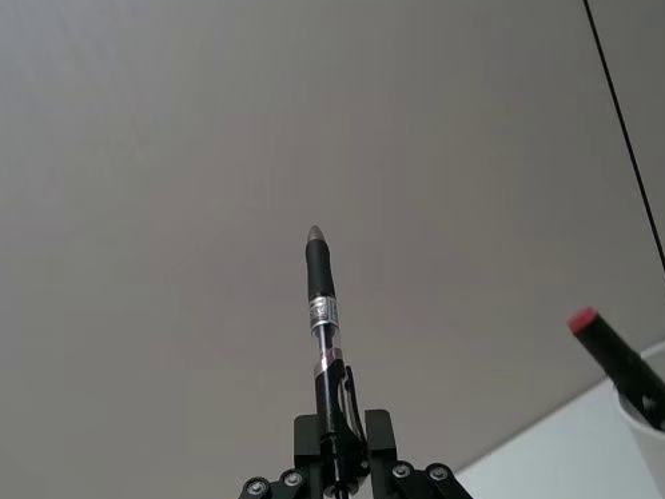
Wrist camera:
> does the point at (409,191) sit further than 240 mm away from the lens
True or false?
true
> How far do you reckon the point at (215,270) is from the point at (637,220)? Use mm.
Around 354 mm, point to point.
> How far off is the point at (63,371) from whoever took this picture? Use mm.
316 mm from the camera.
